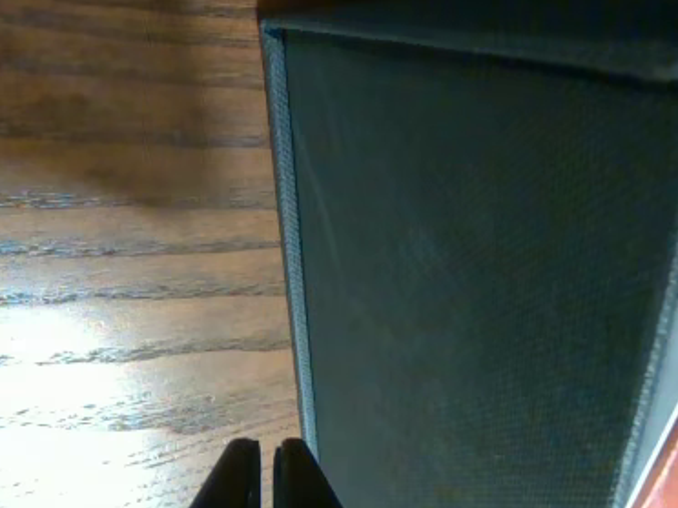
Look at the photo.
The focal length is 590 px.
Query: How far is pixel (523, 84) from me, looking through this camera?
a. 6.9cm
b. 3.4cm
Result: a
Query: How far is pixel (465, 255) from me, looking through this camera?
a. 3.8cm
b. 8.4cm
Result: b
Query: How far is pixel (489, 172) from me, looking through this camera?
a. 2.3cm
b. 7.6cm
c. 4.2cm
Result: b
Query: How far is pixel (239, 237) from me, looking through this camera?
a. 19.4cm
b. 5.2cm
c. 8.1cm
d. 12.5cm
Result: d
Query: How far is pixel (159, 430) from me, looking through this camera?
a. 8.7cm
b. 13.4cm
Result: b
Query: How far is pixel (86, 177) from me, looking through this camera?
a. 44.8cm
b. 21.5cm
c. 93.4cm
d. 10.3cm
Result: d
